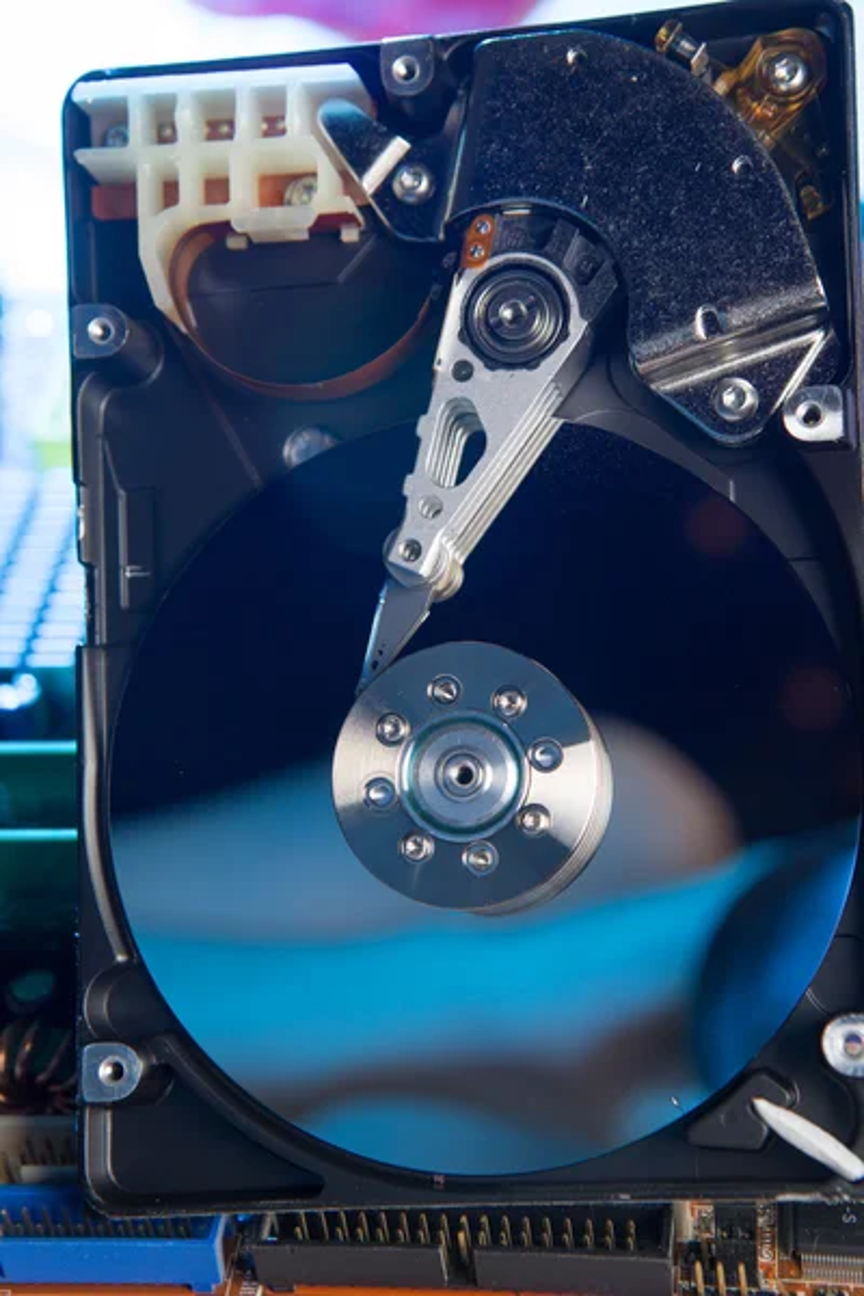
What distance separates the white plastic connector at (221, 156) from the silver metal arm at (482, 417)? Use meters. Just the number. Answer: 0.050
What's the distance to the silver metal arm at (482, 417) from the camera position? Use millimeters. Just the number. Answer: 276
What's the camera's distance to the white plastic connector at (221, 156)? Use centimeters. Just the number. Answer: 28.7
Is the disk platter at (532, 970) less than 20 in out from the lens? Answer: yes
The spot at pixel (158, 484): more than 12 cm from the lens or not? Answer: yes
